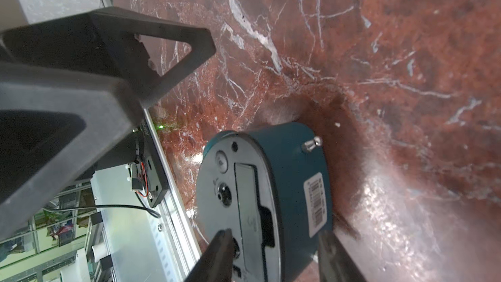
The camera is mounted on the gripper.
Operator: L/R offset to the barcode label from the tips in cm?
Robot: 2.2 cm right, approximately.
Operator: From the tips of the fingers, how far forward along the approach axis is the barcode label in cm?
Robot: I'd say 3.6 cm.
